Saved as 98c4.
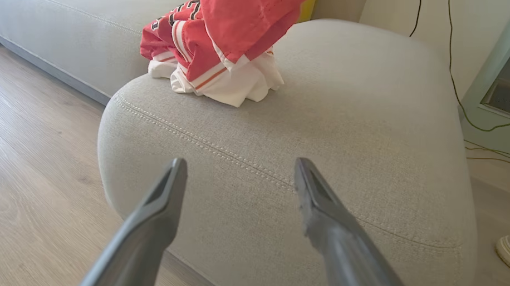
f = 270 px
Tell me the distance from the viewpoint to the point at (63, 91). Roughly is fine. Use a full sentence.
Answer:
The depth of the point at (63, 91) is 1049 millimeters.
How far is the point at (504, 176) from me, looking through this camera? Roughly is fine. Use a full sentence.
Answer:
The scene depth at the point at (504, 176) is 1068 millimeters.
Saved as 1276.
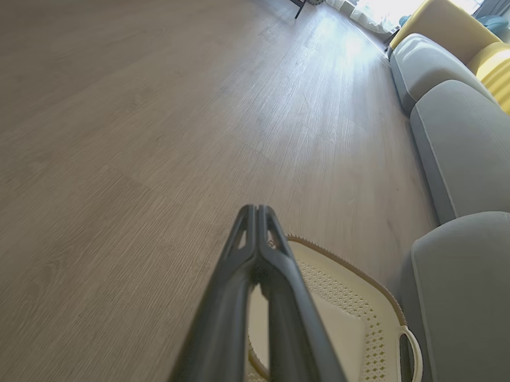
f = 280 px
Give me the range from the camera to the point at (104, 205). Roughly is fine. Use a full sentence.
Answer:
The distance between the lens and the point at (104, 205) is 550 millimeters.
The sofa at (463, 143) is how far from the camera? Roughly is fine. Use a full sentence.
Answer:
The camera is separated from the sofa at (463, 143) by 1088 millimeters.
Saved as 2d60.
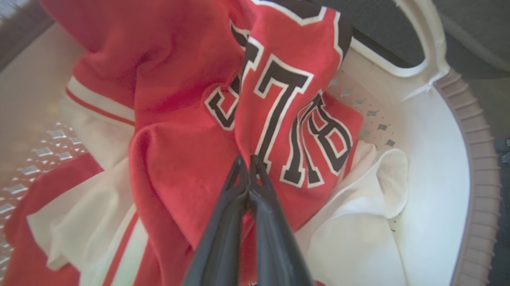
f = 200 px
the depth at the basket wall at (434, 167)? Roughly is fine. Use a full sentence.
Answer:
The scene depth at the basket wall at (434, 167) is 116 millimeters.
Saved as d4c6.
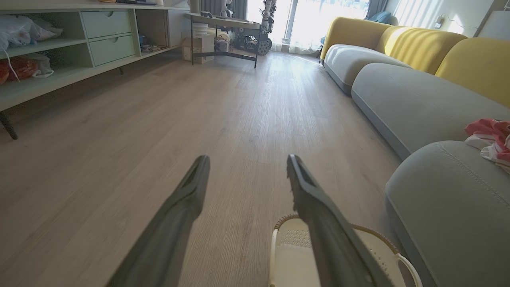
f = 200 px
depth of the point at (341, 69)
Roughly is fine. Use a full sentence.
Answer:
The scene depth at the point at (341, 69) is 1960 millimeters.
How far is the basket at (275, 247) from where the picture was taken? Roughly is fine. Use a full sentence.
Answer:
Measured from the camera, the basket at (275, 247) is 408 millimeters away.
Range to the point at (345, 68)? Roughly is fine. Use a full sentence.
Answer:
The point at (345, 68) has a depth from the camera of 1859 millimeters.
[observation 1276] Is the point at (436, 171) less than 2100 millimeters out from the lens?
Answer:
Yep.
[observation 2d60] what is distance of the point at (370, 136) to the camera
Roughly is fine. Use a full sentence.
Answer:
The camera's distance to the point at (370, 136) comes out to 149 millimeters.
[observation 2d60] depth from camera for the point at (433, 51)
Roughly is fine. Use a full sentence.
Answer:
The photo places the point at (433, 51) at a depth of 93 millimeters.
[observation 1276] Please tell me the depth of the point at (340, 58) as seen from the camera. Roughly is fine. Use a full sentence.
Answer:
The camera sees the point at (340, 58) at a depth of 1976 millimeters.
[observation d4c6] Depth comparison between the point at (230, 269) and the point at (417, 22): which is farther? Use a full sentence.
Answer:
Between the point at (417, 22) and the point at (230, 269), the one that lies farther from the camera is the point at (417, 22).
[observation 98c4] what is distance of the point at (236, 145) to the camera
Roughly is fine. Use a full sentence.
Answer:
Relative to the camera, the point at (236, 145) sits at a depth of 362 millimeters.
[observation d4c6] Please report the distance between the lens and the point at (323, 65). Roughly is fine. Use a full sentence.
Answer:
From the lens, the point at (323, 65) is about 2939 millimeters away.
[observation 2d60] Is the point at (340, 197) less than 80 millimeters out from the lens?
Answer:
Nope.
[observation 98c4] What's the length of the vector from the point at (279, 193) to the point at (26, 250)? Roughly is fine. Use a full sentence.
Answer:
Between the point at (279, 193) and the point at (26, 250), the distance is 560 millimeters.
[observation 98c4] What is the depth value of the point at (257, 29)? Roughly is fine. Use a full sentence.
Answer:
The estimated depth of the point at (257, 29) from the camera is 291 millimeters.
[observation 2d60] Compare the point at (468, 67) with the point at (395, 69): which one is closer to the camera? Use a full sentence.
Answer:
Of the point at (395, 69) and the point at (468, 67), the one nearer the lens is the point at (395, 69).
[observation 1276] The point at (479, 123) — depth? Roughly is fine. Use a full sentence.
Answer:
The photo places the point at (479, 123) at a depth of 1086 millimeters.
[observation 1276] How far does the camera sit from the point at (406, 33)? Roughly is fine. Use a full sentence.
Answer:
The distance between the lens and the point at (406, 33) is 2514 millimeters.
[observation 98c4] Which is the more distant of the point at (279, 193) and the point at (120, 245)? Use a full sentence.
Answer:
Of the point at (279, 193) and the point at (120, 245), the one sitting further away is the point at (279, 193).
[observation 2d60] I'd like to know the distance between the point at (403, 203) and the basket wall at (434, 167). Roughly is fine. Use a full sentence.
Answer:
The vector from the point at (403, 203) to the basket wall at (434, 167) has a length of 30 millimeters.
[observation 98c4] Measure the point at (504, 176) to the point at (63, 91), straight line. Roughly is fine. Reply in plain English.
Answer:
Straight-line distance, the point at (504, 176) to the point at (63, 91): 1786 millimeters.
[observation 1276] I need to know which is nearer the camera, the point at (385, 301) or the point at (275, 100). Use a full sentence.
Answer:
Comparing the point at (385, 301) and the point at (275, 100), the smaller distance from the camera belongs to the point at (385, 301).
